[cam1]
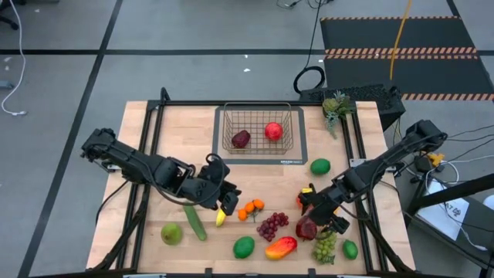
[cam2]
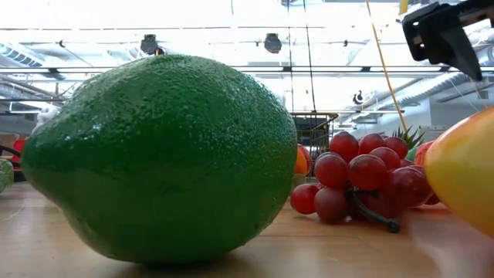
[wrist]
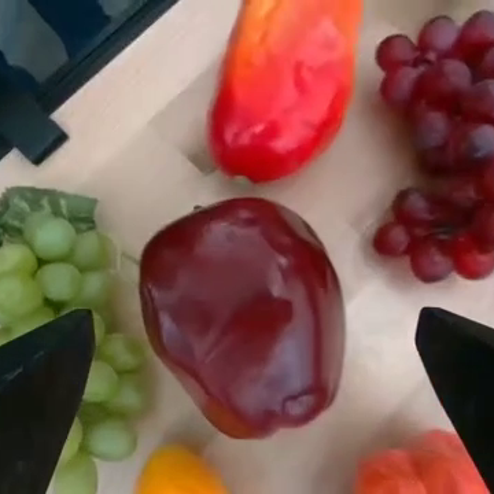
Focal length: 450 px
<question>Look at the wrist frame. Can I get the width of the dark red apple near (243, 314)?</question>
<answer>0.073 meters.</answer>
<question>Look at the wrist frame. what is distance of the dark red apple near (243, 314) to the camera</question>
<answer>0.152 meters.</answer>
